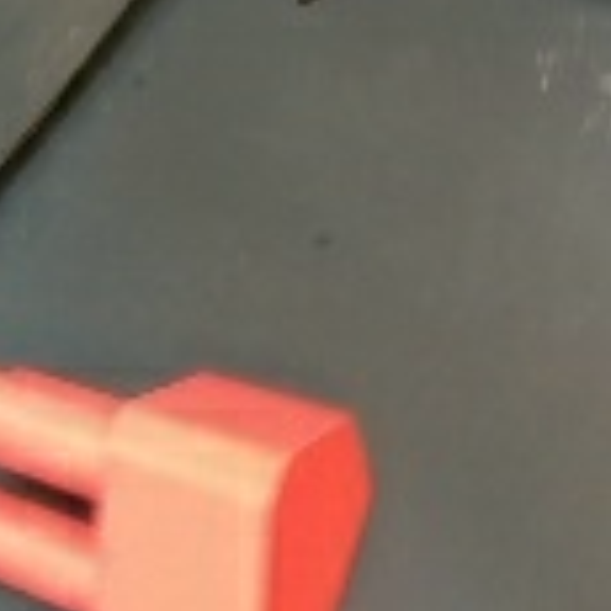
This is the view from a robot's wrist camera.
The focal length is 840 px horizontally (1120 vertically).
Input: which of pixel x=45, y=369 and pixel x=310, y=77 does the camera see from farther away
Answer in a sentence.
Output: Between pixel x=45, y=369 and pixel x=310, y=77, the greater distance from the camera belongs to pixel x=310, y=77.
